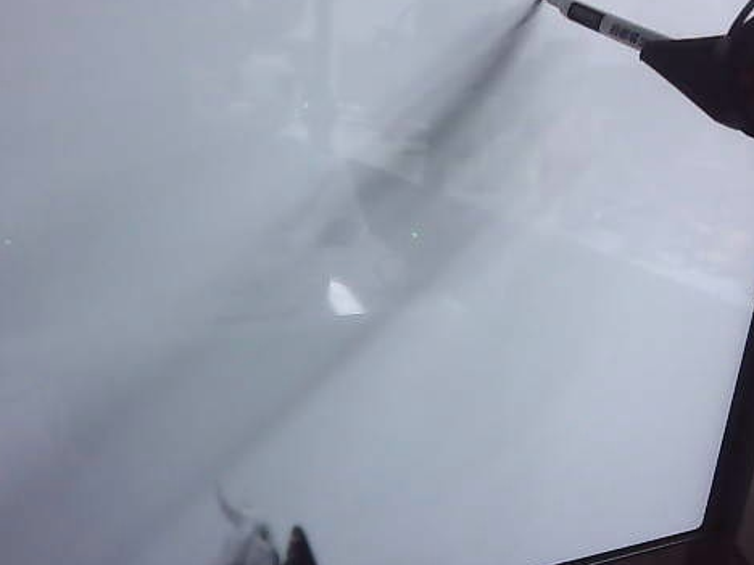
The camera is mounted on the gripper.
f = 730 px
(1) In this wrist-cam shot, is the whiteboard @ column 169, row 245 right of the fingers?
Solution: No
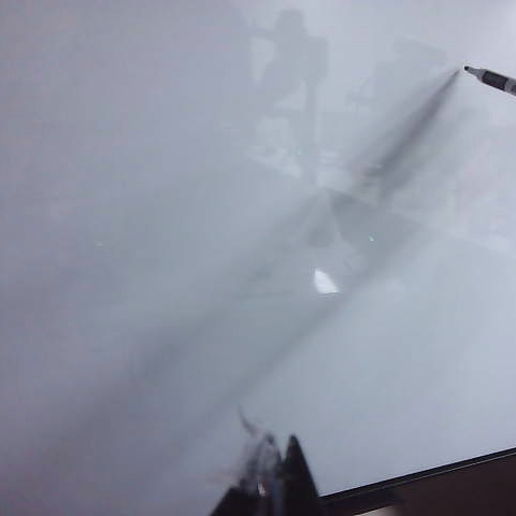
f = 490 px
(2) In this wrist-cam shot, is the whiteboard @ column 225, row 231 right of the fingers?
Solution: No
